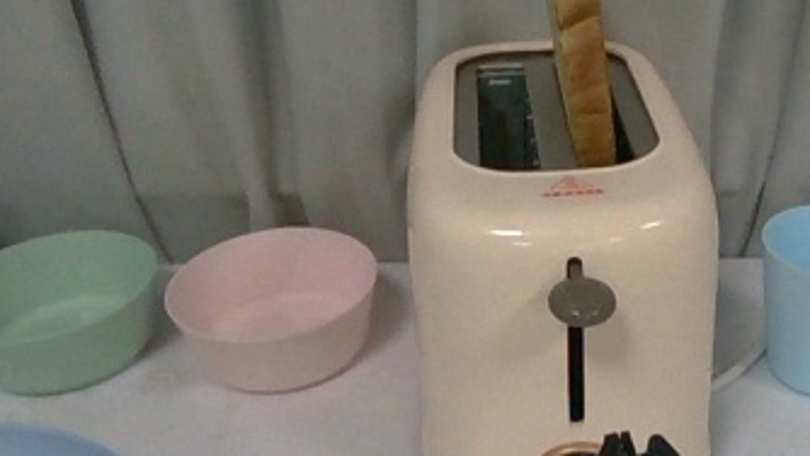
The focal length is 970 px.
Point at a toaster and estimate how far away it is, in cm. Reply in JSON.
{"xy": [561, 280], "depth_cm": 36.3}
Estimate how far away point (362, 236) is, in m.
0.623
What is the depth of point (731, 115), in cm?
57.0
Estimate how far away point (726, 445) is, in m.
0.482
